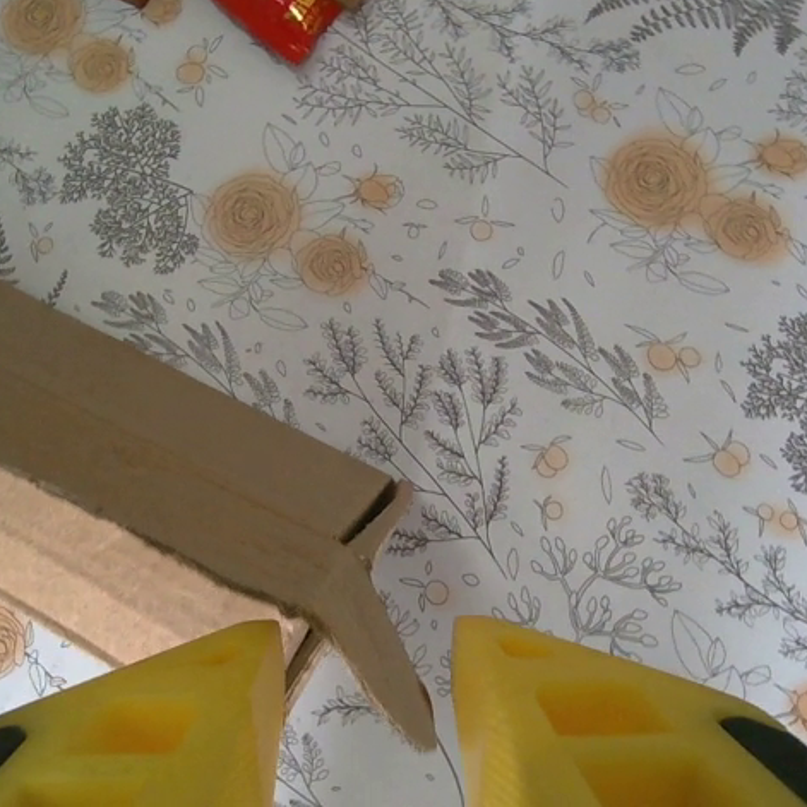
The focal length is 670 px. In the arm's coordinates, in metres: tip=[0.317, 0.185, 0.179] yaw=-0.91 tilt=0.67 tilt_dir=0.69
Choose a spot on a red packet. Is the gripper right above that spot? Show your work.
Red packet: at (288, 11)
Where the gripper would land: (377, 590)
Gap right in the picture ≈ -0.032 m
Gap up in the picture ≈ 0.244 m
Picture right, in the arm's axes = (cos(yaw), sin(yaw)) = (cos(-0.91), sin(-0.91)) = (0.614, -0.790)
Picture up, in the arm's axes = (-sin(yaw), cos(yaw)) = (0.790, 0.614)
Move = gap right × picture right + gap up × picture up = -0.032 × (0.614, -0.790) + 0.244 × (0.790, 0.614) = (0.173, 0.175) m
Target = tip + move = (0.317, 0.185) + (0.173, 0.175) = (0.490, 0.360) m
Length of the move = √(0.173² + 0.175²) = 0.246 m
Lined up (within 0.02 m)? 0.246 ≥ 0.02, so no
